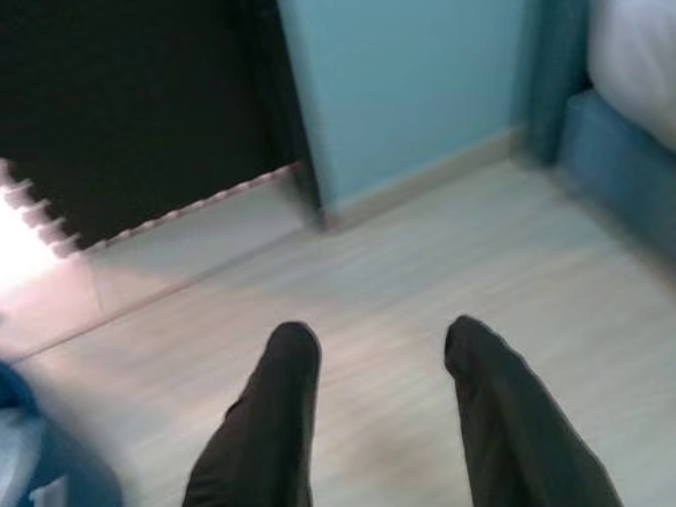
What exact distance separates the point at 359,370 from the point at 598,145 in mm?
515

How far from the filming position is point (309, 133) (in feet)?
2.86

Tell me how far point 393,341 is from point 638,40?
54.4cm

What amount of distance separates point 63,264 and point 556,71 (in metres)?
1.01

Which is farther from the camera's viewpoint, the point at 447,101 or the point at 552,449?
the point at 447,101

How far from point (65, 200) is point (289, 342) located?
1.01 meters

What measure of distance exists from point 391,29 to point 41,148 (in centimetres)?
59.6

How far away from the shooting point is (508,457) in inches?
2.73

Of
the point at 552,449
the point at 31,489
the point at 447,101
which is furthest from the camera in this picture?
the point at 447,101

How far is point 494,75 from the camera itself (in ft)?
3.13

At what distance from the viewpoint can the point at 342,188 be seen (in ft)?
3.17

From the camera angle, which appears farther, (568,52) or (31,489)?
(568,52)

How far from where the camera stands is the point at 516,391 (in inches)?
2.97

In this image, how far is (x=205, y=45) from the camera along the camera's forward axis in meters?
0.89

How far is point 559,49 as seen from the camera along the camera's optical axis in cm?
83.3

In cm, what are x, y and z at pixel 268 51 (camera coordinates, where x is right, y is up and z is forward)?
(-10.5, 30.6, 82.9)

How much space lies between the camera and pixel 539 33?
85.6cm

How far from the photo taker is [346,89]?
850 mm

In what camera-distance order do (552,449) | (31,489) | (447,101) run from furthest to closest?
(447,101) → (31,489) → (552,449)

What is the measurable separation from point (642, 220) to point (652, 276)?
114mm

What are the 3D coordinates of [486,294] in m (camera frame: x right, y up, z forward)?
(0.252, -0.070, 0.917)

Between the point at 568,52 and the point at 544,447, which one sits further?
the point at 568,52

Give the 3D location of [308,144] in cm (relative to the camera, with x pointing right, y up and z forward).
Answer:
(-4.7, 17.6, 88.5)
